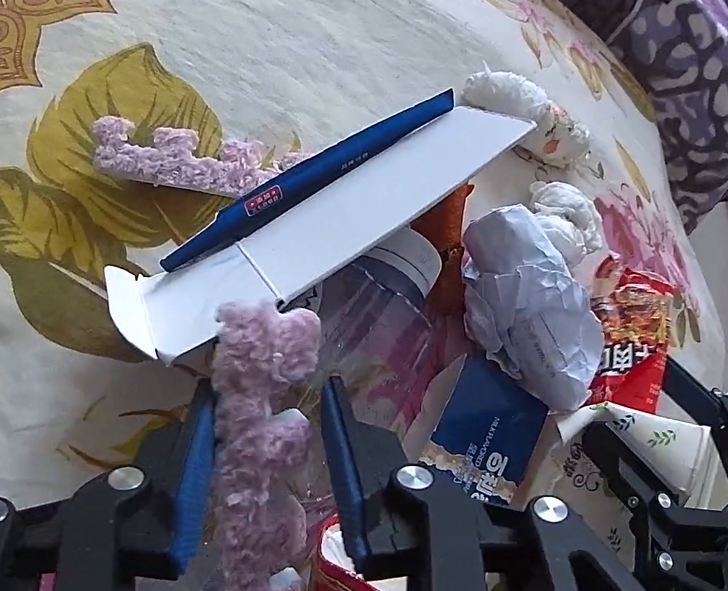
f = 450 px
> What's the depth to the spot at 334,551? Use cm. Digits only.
12.0
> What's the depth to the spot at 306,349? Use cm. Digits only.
11.3
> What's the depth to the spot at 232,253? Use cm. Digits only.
14.3
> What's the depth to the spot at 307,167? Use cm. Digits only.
15.6
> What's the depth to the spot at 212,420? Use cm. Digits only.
10.2
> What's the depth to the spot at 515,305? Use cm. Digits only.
16.6
